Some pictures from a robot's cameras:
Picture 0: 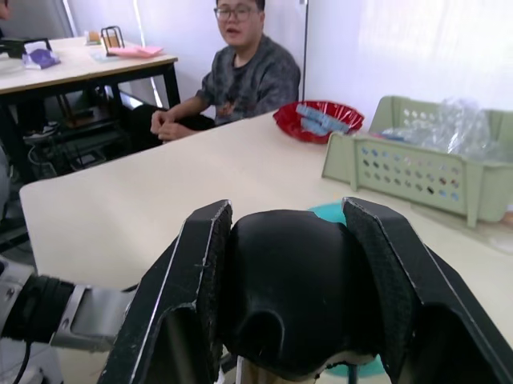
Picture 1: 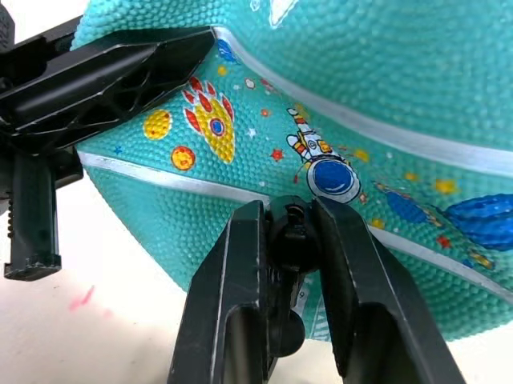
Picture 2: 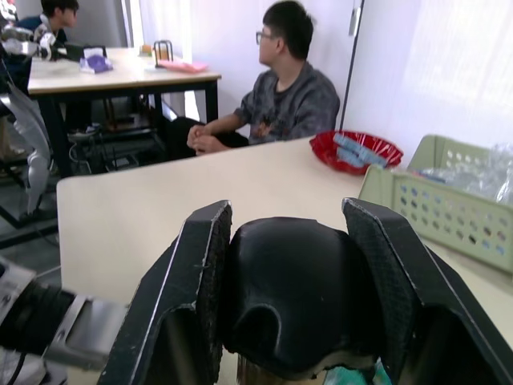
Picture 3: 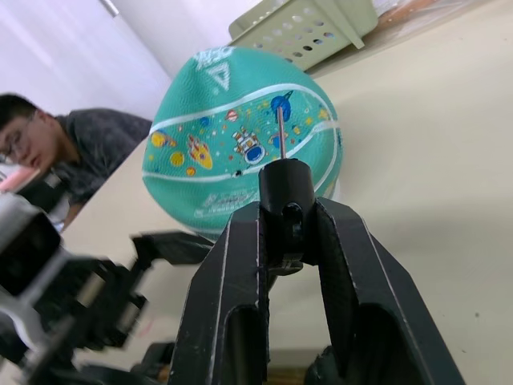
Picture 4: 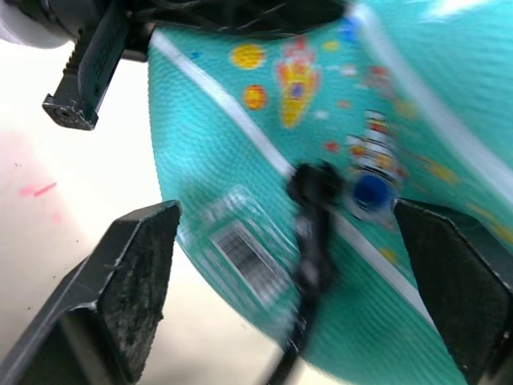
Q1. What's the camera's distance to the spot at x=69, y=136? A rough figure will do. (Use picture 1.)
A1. Close to 108 mm.

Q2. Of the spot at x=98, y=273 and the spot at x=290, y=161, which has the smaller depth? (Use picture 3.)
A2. The nearer one is the spot at x=290, y=161.

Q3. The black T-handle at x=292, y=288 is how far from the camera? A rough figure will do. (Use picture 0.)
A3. The camera is 67 mm from the black T-handle at x=292, y=288.

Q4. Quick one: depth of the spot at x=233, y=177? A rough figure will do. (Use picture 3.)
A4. About 250 mm.

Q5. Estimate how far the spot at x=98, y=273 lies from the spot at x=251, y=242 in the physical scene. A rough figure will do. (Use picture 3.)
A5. Roughly 165 mm in a straight line.

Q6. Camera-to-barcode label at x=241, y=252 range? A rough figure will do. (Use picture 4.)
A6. Its depth is about 125 mm.

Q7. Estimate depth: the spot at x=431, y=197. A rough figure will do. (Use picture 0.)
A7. Estimated at 508 mm.

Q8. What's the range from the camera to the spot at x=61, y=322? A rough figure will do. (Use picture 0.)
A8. 288 mm.

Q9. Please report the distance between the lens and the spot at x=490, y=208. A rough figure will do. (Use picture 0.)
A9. Its depth is about 462 mm.

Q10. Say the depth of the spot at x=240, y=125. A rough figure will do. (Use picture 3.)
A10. Close to 260 mm.

